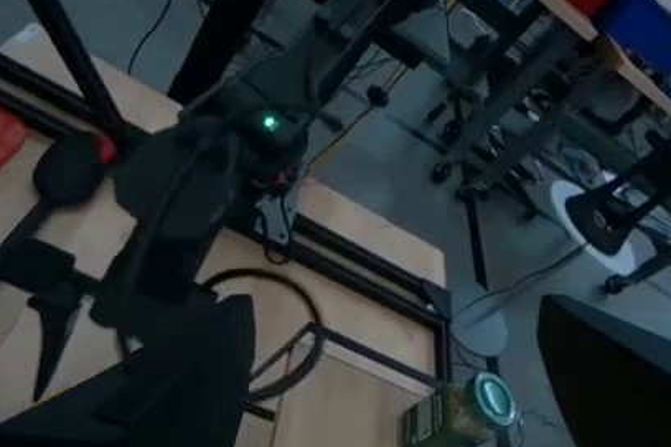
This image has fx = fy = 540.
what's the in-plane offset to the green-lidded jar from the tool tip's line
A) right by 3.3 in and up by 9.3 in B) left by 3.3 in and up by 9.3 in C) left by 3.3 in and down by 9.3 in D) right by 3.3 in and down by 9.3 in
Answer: D
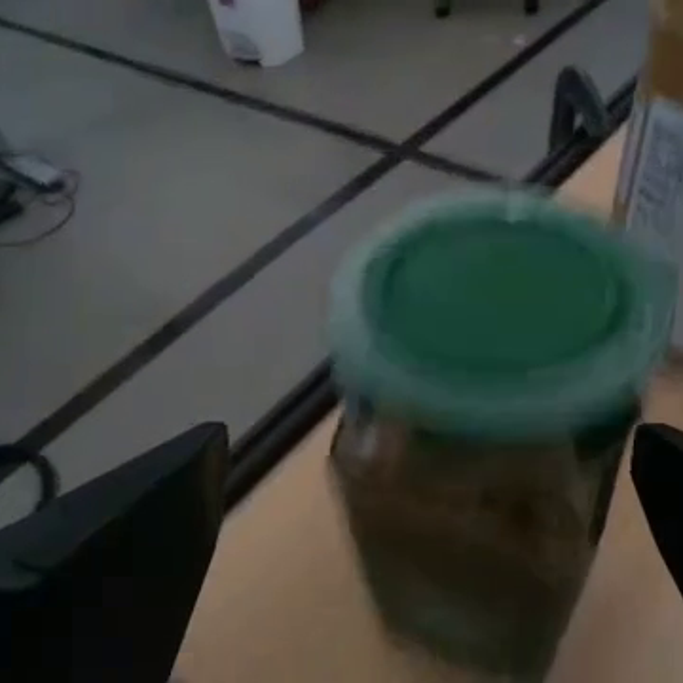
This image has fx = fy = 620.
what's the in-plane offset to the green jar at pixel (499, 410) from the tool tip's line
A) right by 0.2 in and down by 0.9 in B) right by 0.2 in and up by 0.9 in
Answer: B
